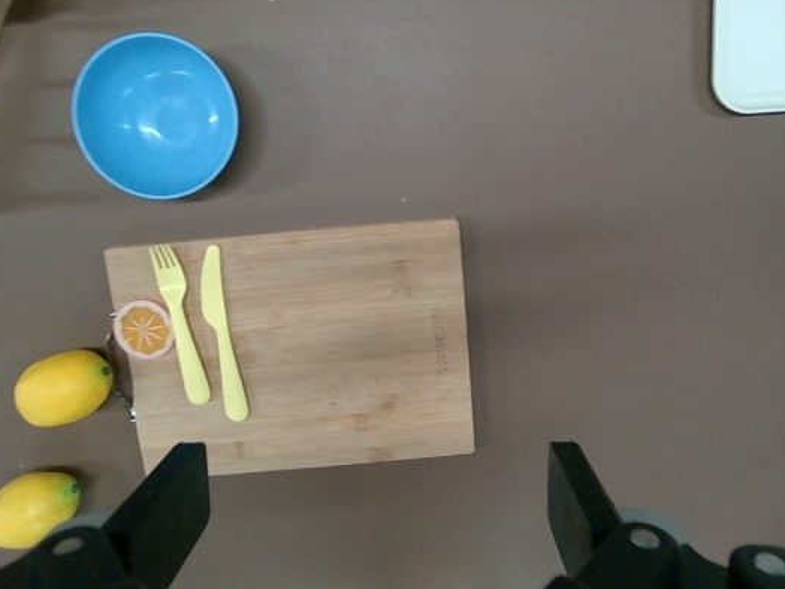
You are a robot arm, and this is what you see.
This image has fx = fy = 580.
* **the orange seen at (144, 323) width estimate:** 5.4 cm.
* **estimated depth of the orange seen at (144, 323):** 54.1 cm.
